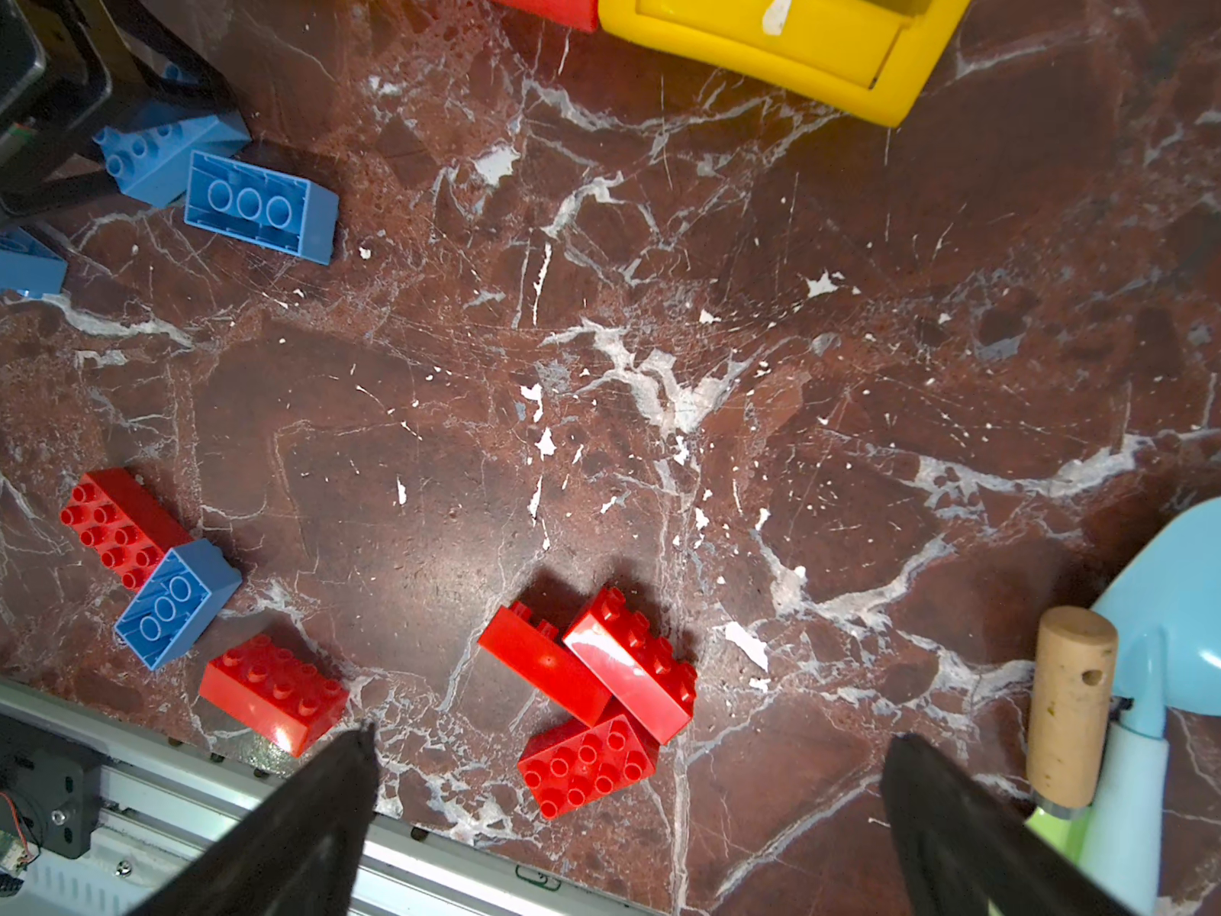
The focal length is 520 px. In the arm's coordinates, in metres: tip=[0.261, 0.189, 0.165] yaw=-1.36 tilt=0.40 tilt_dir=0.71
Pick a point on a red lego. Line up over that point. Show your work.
Red lego: pixel (114, 517)
Where the gripper would land: (682, 532)
Error right in the picture ~ -0.306 m
Error up in the picture ~ 0.002 m
Picture right, in the arm's axes = (cos(yaw), sin(yaw)) = (cos(-1.36), sin(-1.36)) = (0.209, -0.978)
Picture up, in the arm's axes = (-sin(yaw), cos(yaw)) = (0.978, 0.209)
Move = error right * picture right + error up * picture up = -0.306 * (0.209, -0.978) + 0.002 * (0.978, 0.209) = (-0.062, 0.300) m
New position = tip + move = (0.261, 0.189) + (-0.062, 0.300) = (0.199, 0.489) m
Length of the move = sqrt((-0.062)**2 + 0.300**2) = 0.306 m
Already lined up (within 0.02 m)? 0.306 >= 0.02, so no
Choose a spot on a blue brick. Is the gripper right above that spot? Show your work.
Blue brick: pixel (256, 204)
Where the gripper would land: (682, 532)
Error right in the picture ~ -0.202 m
Error up in the picture ~ 0.147 m
Picture right, in the arm's axes = (cos(yaw), sin(yaw)) = (cos(-1.36), sin(-1.36)) = (0.209, -0.978)
Picture up, in the arm's axes = (-sin(yaw), cos(yaw)) = (0.978, 0.209)
Move = error right * picture right + error up * picture up = -0.202 * (0.209, -0.978) + 0.147 * (0.978, 0.209) = (0.102, 0.228) m
New position = tip + move = (0.261, 0.189) + (0.102, 0.228) = (0.363, 0.417) m
Length of the move = sqrt(0.102**2 + 0.228**2) = 0.250 m
Lined up (within 0.02 m)? 0.250 >= 0.02, so no
